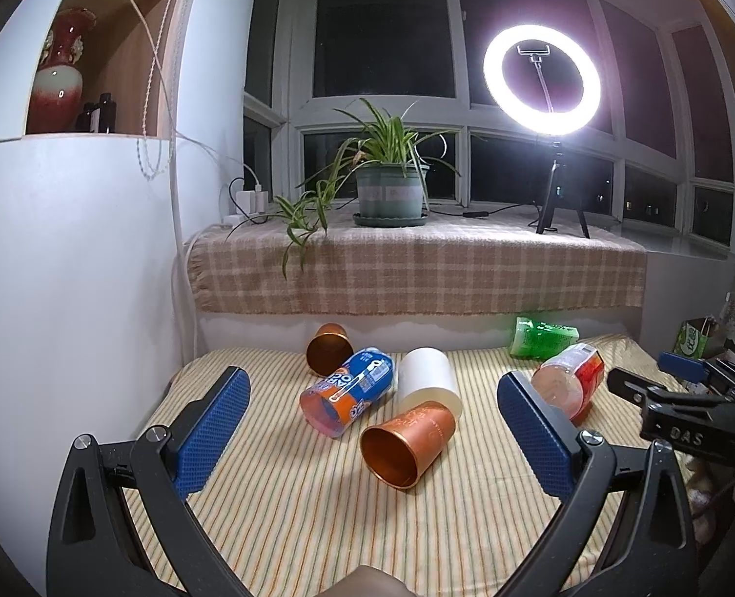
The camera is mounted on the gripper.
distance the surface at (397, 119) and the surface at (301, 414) 19.9 in
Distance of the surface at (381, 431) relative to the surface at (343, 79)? 47.8 in
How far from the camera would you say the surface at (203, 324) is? 20.1 in
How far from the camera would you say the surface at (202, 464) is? 2.7 in
